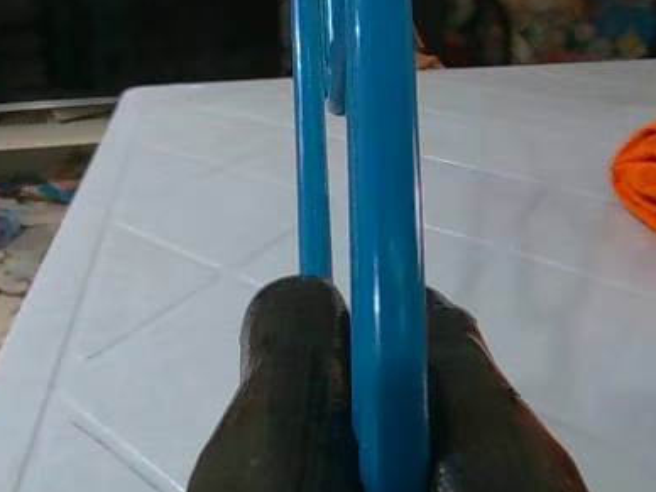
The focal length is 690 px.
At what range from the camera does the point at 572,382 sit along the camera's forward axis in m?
0.256

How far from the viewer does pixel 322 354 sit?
0.236 feet

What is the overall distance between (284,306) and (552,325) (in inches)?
9.19

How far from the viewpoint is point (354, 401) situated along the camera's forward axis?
65 millimetres

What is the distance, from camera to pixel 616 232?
0.376 m

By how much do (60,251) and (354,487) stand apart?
33.1 centimetres

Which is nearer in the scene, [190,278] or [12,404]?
[12,404]

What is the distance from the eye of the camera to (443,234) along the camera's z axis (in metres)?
0.376

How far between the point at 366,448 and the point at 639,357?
241 millimetres

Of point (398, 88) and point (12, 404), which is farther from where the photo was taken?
point (12, 404)

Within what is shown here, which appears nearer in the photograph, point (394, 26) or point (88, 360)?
point (394, 26)

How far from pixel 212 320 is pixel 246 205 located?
13.3 cm

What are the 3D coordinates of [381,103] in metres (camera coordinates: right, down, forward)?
(0.005, -0.014, 0.068)

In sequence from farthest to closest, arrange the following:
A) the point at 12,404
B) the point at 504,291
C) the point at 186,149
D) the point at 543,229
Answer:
the point at 186,149
the point at 543,229
the point at 504,291
the point at 12,404

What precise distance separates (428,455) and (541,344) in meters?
0.232

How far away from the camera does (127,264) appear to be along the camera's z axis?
13.57 inches

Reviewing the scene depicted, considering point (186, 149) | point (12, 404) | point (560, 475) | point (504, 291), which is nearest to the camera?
point (560, 475)

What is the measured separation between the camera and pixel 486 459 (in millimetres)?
61

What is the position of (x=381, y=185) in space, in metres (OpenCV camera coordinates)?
(0.005, -0.006, 0.066)

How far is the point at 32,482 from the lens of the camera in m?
0.207

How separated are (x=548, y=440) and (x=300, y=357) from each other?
25mm

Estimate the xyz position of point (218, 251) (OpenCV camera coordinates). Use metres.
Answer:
(-0.056, 0.002, 0.357)

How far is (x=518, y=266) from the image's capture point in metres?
0.341
